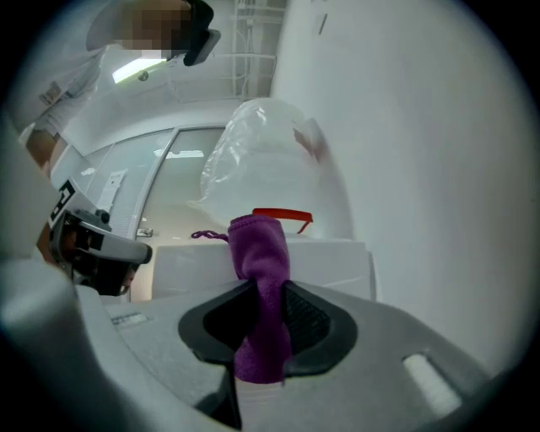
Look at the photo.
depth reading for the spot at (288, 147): 233 mm
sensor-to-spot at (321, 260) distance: 132 mm
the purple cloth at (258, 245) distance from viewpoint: 106 mm
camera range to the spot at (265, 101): 286 mm
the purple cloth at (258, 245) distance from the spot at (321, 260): 75 mm
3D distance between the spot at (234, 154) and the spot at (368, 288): 283 mm
